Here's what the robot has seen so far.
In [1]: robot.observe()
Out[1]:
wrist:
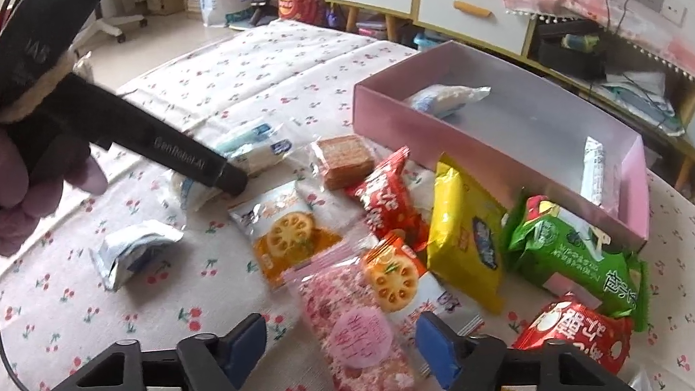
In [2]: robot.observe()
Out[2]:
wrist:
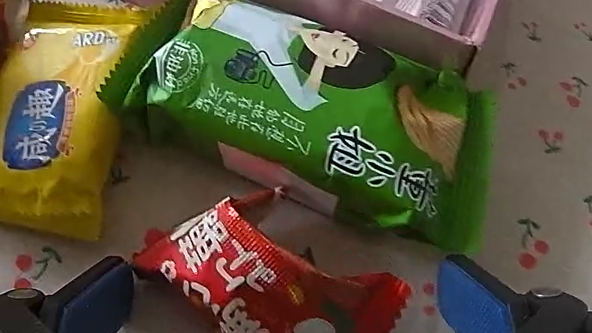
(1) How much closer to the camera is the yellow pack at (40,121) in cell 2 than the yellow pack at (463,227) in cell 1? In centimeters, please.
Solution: 2.6
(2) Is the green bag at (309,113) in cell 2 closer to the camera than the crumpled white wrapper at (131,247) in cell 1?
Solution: yes
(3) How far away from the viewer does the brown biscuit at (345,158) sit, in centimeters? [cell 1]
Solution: 24.7
